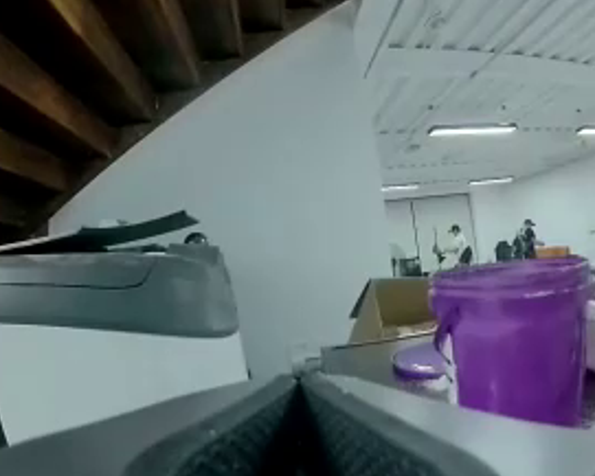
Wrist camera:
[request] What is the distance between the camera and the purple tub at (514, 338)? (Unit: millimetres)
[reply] about 246 millimetres
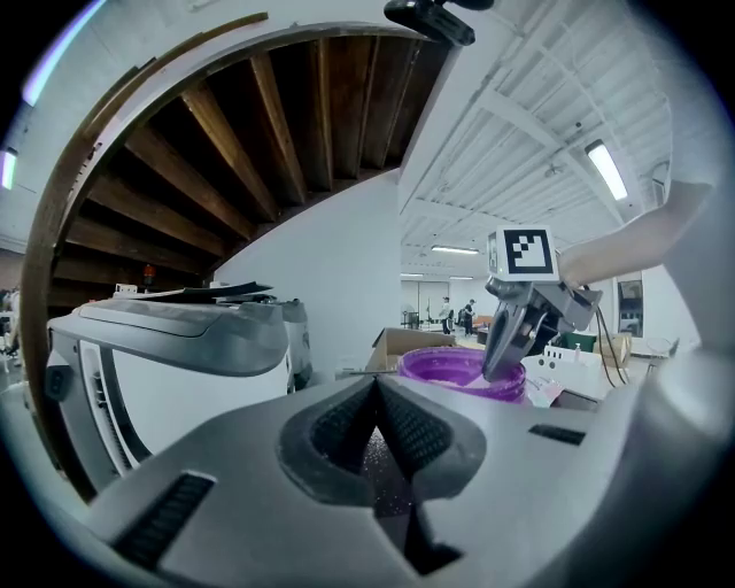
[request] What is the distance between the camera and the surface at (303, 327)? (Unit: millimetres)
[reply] about 1046 millimetres
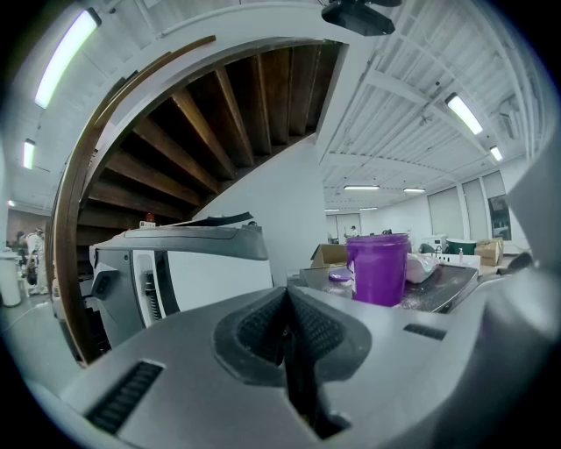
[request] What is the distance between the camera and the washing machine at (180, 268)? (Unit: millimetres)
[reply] about 253 millimetres
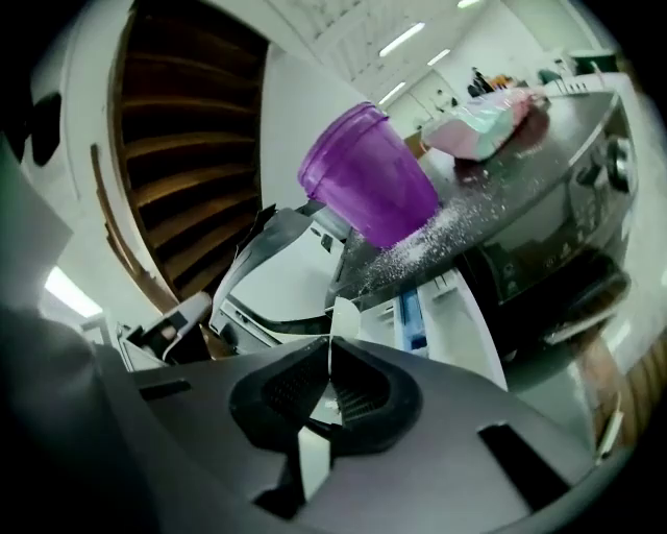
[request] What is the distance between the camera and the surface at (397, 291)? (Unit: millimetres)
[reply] about 182 millimetres
